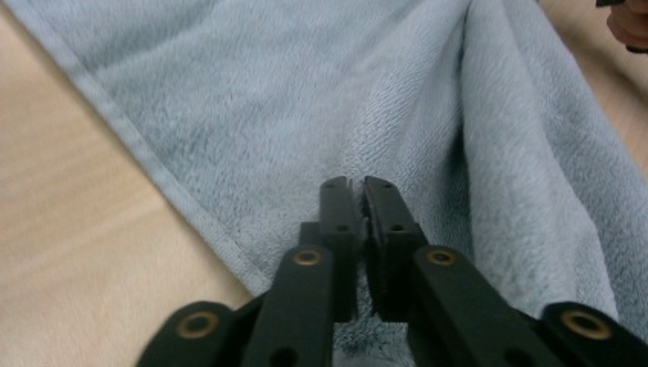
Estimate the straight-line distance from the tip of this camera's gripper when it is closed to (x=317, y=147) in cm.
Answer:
4.3

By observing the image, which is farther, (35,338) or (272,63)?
(272,63)

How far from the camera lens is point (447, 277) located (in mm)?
65

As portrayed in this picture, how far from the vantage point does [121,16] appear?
0.14m

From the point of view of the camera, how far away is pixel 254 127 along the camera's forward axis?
0.463 ft

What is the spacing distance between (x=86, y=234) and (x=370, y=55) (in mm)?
164

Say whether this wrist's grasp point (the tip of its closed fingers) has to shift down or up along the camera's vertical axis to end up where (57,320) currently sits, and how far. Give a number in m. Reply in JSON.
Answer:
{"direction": "down", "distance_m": 0.034}

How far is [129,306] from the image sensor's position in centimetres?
10.8

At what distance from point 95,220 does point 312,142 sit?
0.09 m

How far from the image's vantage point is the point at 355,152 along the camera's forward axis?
12.7 cm

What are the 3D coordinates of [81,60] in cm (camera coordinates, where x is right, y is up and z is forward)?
(-10.0, 5.1, 13.6)

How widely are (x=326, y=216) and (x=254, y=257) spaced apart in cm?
3.2

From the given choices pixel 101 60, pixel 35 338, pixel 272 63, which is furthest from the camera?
pixel 272 63

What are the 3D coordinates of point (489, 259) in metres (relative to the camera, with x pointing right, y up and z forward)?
(0.054, -0.025, 0.108)

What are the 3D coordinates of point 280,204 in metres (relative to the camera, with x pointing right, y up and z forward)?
(-0.016, -0.007, 0.121)

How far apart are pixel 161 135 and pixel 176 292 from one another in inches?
2.20

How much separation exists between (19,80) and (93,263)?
79 mm

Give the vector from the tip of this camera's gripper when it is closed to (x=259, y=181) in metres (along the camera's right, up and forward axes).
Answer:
(-0.034, 0.008, 0.012)

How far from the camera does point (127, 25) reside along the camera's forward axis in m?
0.14

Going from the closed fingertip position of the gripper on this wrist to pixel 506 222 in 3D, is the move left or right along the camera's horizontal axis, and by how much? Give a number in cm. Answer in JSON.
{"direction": "right", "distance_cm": 5.2}

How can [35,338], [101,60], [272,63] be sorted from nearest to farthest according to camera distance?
[35,338] < [101,60] < [272,63]

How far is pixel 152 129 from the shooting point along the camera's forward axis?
0.12 metres

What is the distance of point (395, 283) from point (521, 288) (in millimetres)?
44

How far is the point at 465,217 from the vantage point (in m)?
0.17

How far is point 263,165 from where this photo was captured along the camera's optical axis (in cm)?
13.0

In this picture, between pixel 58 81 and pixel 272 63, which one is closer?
pixel 58 81

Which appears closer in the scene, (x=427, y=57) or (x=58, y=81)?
(x=58, y=81)
